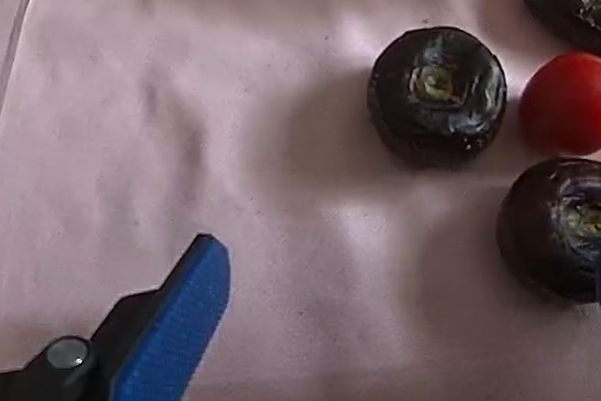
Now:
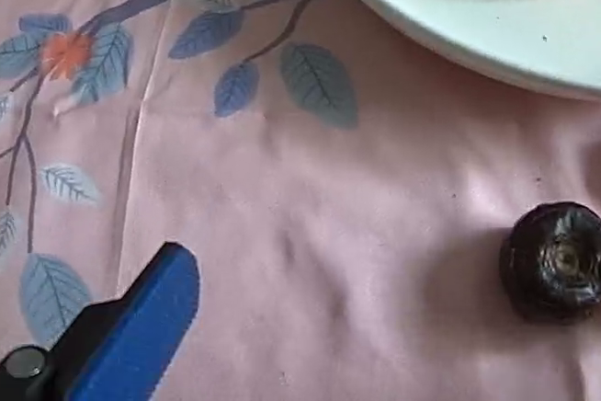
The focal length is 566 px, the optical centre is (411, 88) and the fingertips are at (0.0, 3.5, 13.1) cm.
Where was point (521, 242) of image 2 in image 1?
[385, 67]
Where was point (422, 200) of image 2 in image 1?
[293, 43]
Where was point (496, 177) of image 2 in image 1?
[377, 20]
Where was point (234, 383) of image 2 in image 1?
[87, 234]
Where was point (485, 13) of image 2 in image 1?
out of view
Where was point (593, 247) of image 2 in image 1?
[469, 69]
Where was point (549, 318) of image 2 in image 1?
[429, 159]
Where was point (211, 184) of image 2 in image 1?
[88, 46]
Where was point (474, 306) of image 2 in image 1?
[341, 146]
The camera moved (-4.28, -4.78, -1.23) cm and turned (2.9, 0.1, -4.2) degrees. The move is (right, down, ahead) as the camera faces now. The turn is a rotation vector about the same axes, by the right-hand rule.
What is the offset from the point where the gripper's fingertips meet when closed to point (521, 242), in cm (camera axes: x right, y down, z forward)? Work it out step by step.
Same point in image 1: (385, 67)
Lens distortion: small
With the camera's turn undone = (385, 67) rotated by (-2.9, -0.1, 4.2) degrees = (385, 94)
Disparity in y = 94 − 242 = -148 px
Pixels from centre = 94 − 88 = 6 px
Depth = (focal length × move down − pixels from centre × move ahead) ÷ disparity = (566 × (-4.78) − 6 × (-1.23)) ÷ (-148) = (-2705.48 − (-7.38)) ÷ (-148) = -2698.1 ÷ (-148) = 18.2 cm
Right of the camera ≈ 3.7 cm
Down from the camera ≈ 5.1 cm
From the fingertips = (right, down, depth) − fingertips = (3.7, 5.1, 18.2) − (0.0, 3.5, 13.1) = (3.7, 1.6, 5.1) cm
Between the fingers? no
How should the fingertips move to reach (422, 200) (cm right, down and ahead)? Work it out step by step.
Same point in image 1: (293, 43)
Lens distortion: small
With the camera's turn undone = (293, 43) rotated by (-2.9, -0.1, 4.2) degrees = (295, 63)
Disparity in y = 63 − 200 = -137 px
Pixels from centre = 63 − 88 = -25 px
Depth = (focal length × move down − pixels from centre × move ahead) ÷ disparity = (566 × (-4.78) − (-25) × (-1.23)) ÷ (-137) = (-2705.48 − 30.75) ÷ (-137) = -2736.23 ÷ (-137) = 20.0 cm
Right of the camera = (x − centre x) × depth ÷ focal length = (422 − 411) × 20.0 ÷ 566 = 0.4 cm
Down from the camera = (y − centre y) × depth ÷ focal length = (200 − 88) × 20.0 ÷ 566 = 4.0 cm
From the fingertips = (right, down, depth) − fingertips = (0.4, 4.0, 20.0) − (0.0, 3.5, 13.1) = (0.4, 0.5, 6.9) cm
Between the fingers? no
